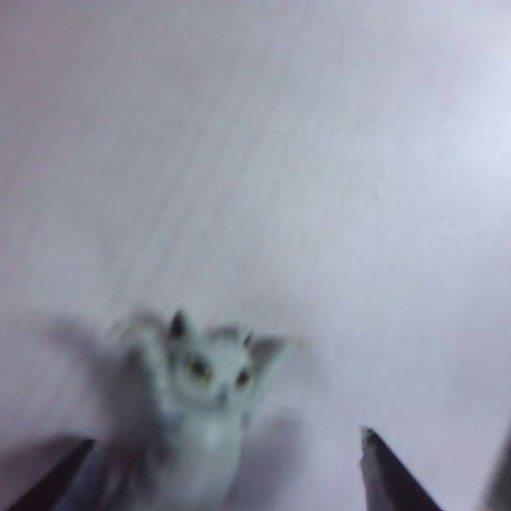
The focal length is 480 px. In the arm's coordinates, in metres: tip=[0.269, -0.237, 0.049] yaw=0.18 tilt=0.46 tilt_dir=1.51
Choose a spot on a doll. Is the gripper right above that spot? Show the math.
Doll: pixel (200, 410)
Spot straight below the gripper: (230, 436)
Offset right in the image ≈ -0.006 m
Offset up in the image ≈ 0.006 m
Image right, in the arm's axes = (cos(yaw), sin(yaw)) = (cos(0.18), sin(0.18)) = (0.984, 0.179)
Image up, in the arm's axes = (-sin(yaw), cos(yaw)) = (-0.179, 0.984)
Move = offset right × image right + offset up × image up = -0.006 × (0.984, 0.179) + 0.006 × (-0.179, 0.984) = (-0.007, 0.005) m
New position = tip + move = (0.269, -0.237) + (-0.007, 0.005) = (0.262, -0.232) m
Length of the move = √((-0.007)² + 0.005²) = 0.009 m
Lined up (within 0.02 m)? 0.009 < 0.02, so yes
